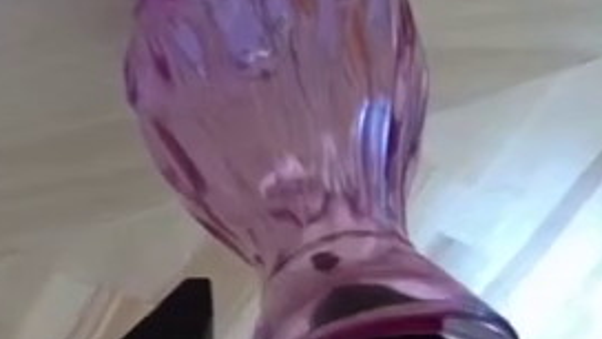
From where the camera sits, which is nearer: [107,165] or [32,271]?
[107,165]

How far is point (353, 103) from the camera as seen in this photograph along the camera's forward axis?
4.74 inches

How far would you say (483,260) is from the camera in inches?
12.65

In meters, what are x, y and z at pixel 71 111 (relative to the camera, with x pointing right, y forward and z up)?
(-0.058, 0.177, 0.015)

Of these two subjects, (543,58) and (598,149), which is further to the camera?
(598,149)

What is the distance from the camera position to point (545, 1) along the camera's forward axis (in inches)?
8.30

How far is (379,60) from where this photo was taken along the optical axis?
0.124 meters

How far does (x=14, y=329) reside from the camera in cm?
25.6

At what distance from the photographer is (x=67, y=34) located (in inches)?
6.58

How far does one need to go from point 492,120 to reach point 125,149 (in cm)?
15.4

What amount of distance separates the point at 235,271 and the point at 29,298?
0.078 metres

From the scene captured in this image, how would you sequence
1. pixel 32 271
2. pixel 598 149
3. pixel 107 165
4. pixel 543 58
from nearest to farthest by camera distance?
pixel 107 165, pixel 543 58, pixel 32 271, pixel 598 149

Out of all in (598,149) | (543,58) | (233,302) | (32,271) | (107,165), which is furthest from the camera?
(598,149)

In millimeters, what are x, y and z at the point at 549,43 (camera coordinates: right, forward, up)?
(71, 219, 36)

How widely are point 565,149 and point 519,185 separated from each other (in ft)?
0.075

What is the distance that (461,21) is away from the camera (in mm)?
204

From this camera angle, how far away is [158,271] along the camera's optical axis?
0.265 meters

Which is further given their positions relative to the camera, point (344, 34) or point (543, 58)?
point (543, 58)

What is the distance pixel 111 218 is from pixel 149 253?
6.6cm

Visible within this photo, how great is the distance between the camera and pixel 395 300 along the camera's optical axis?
91mm

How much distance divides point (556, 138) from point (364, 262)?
0.221 metres

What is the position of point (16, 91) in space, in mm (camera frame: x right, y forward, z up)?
(-70, 170, 19)
